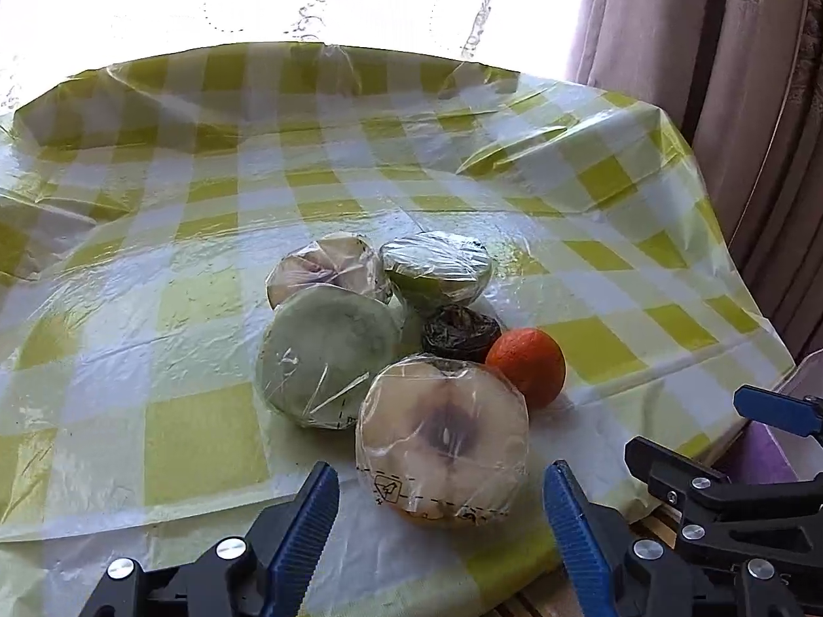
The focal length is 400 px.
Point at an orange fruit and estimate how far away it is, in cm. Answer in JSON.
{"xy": [526, 356], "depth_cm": 17.4}
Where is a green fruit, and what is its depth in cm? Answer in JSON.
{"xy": [330, 339], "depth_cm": 15.9}
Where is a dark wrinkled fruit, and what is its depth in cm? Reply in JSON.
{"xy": [457, 333], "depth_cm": 19.8}
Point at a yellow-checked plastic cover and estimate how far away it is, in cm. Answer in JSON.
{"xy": [141, 388], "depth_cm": 16.0}
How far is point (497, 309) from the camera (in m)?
0.254
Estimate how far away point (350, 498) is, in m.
0.146
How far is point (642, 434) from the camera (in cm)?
19.3
